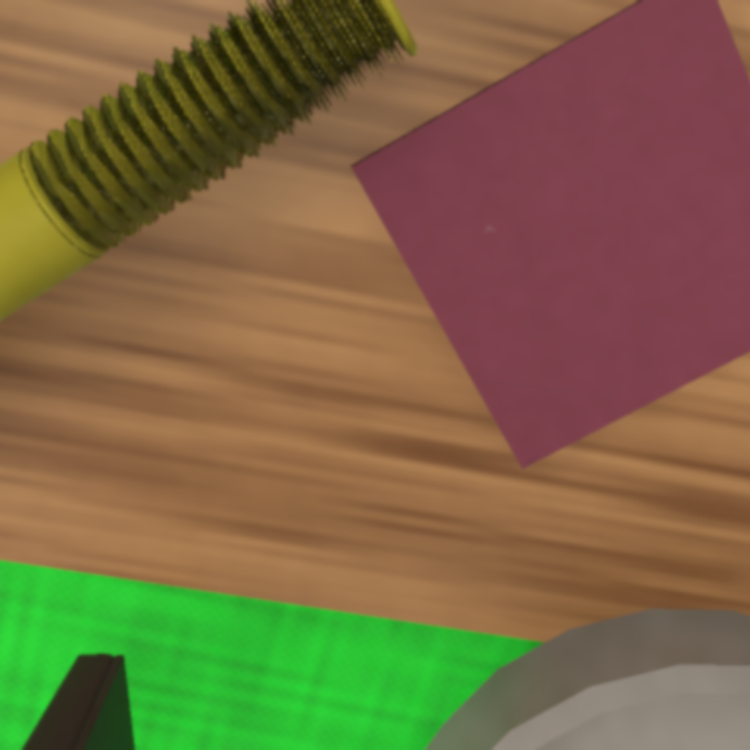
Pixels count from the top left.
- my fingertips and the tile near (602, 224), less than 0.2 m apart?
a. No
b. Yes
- b
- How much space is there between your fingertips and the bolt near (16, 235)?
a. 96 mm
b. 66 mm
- a
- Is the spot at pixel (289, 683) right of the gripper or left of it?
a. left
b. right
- a
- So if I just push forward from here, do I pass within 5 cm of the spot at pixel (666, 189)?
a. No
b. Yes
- a
